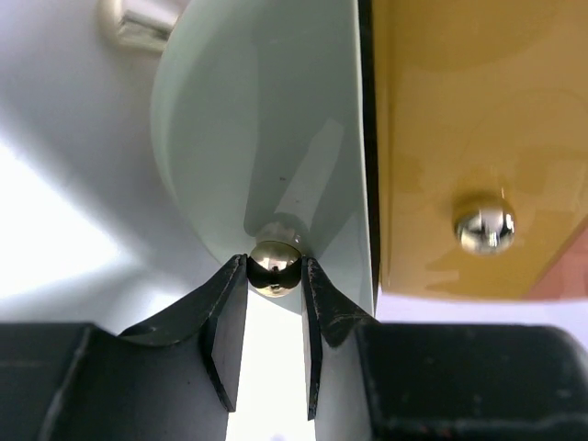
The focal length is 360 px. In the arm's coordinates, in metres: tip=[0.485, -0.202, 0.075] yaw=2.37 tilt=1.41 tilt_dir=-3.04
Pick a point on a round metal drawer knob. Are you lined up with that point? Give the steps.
Round metal drawer knob: at (484, 231)
Spot straight below the gripper: (155, 259)
Error right in the image ≈ 0.009 m
Error up in the image ≈ 0.014 m
Image right, in the arm's axes = (cos(yaw), sin(yaw)) = (cos(2.37), sin(2.37)) = (-0.717, 0.697)
Image up, in the arm's axes = (-sin(yaw), cos(yaw)) = (-0.697, -0.717)
Move = error right * image right + error up * image up = 0.009 * (-0.717, 0.697) + 0.014 * (-0.697, -0.717) = (-0.016, -0.004) m
New position = tip + move = (0.485, -0.202) + (-0.016, -0.004) = (0.469, -0.206) m
Length of the move = sqrt((-0.016)^2 + (-0.004)^2) = 0.016 m
Lined up (within 0.02 m)? 0.016 < 0.02, so yes
